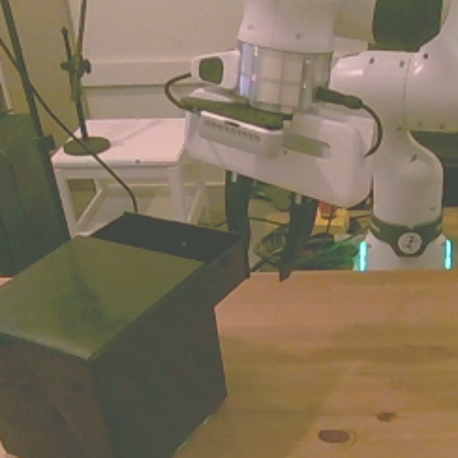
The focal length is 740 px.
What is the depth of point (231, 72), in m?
0.653
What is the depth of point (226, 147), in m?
0.712
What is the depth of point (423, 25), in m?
0.665
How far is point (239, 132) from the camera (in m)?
0.697
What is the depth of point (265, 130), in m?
0.682
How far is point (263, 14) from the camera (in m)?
0.613
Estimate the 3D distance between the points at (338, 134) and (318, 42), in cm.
7.8
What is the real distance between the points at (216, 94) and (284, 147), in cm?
8.2
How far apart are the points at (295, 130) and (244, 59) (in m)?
0.074
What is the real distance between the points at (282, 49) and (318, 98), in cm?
5.4
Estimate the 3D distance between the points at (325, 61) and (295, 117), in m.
0.054
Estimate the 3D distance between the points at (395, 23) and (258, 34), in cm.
13.1
